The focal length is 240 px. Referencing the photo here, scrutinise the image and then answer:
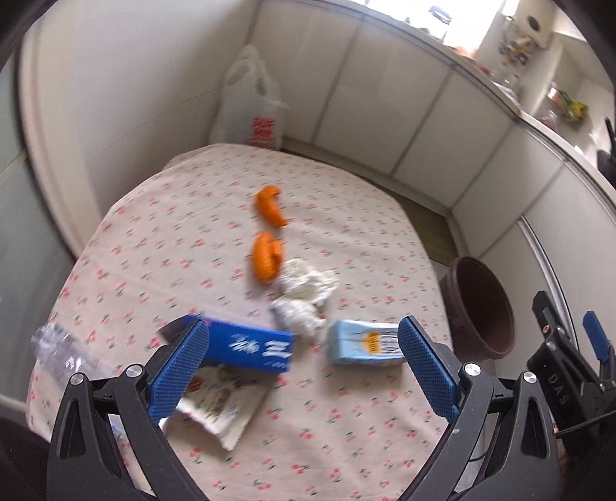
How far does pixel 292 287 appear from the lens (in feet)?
0.93

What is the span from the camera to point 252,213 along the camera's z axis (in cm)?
38.1

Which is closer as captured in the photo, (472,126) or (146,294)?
(146,294)

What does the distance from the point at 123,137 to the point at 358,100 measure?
0.84m

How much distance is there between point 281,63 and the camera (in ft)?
2.33

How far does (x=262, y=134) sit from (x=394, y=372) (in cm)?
83.8

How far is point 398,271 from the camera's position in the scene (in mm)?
399

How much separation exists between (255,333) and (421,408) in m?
0.26

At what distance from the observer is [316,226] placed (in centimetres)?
40.8

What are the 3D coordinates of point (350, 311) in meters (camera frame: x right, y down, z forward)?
(0.066, 0.078, 0.322)

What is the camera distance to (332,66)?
0.70 m

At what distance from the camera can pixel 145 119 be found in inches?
16.03

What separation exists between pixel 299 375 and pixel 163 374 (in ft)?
0.70

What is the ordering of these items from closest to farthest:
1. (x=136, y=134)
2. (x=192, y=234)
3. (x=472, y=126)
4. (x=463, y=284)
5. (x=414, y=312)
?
(x=192, y=234) < (x=414, y=312) < (x=136, y=134) < (x=463, y=284) < (x=472, y=126)

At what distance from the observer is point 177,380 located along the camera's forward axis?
7.0cm

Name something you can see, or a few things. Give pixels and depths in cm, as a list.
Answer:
- carton [363,342]: 26.3 cm
- blue box [248,348]: 20.0 cm
- table [162,239]: 29.8 cm

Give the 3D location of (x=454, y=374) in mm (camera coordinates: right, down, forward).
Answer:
(53, 42, 63)

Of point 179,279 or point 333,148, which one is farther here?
point 333,148
